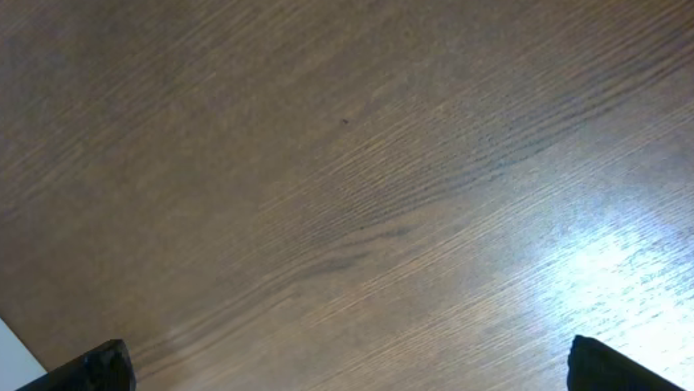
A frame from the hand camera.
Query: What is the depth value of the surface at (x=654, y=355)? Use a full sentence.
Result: Along the camera's viewing axis, the surface at (x=654, y=355) is 32.4 cm out.
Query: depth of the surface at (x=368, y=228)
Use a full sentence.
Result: The surface at (x=368, y=228) appears at a camera distance of 31.8 cm.
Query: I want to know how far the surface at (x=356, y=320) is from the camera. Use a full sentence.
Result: The surface at (x=356, y=320) sits 33.2 cm from the camera.
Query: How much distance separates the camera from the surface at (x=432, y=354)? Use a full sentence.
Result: The depth at the surface at (x=432, y=354) is 33.4 cm.
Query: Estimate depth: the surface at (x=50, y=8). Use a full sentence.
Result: The depth at the surface at (x=50, y=8) is 30.2 cm.
